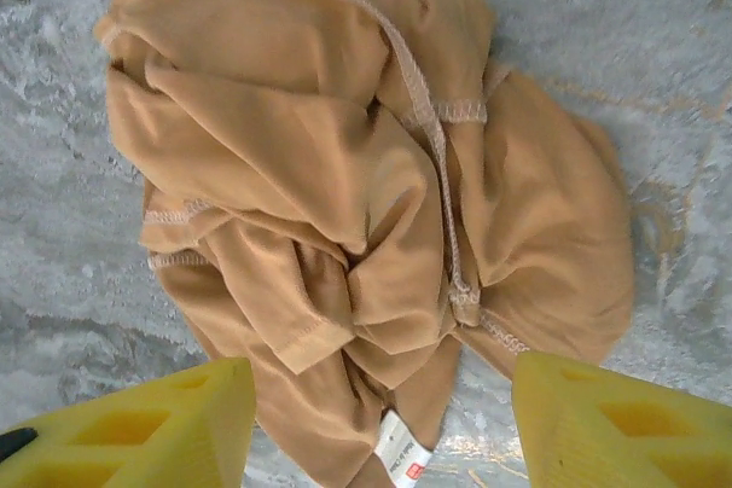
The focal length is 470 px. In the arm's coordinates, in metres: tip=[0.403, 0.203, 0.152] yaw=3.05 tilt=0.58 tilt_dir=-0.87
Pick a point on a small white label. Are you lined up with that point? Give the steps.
Small white label: pixel (405, 458)
Where the gripper would land: (495, 274)
Offset right in the picture ~ -0.047 m
Offset up in the picture ~ -0.098 m
Picture right, in the arm's axes = (cos(yaw), sin(yaw)) = (cos(3.05), sin(3.05)) = (-0.996, 0.091)
Picture up, in the arm's axes = (-sin(yaw), cos(yaw)) = (-0.091, -0.996)
Move = offset right * picture right + offset up * picture up = -0.047 * (-0.996, 0.091) + (-0.098) * (-0.091, -0.996) = (0.056, 0.093) m
New position = tip + move = (0.403, 0.203) + (0.056, 0.093) = (0.459, 0.296) m
Length of the move = sqrt(0.056**2 + 0.093**2) = 0.109 m
Lined up (within 0.02 m)? 0.109 >= 0.02, so no
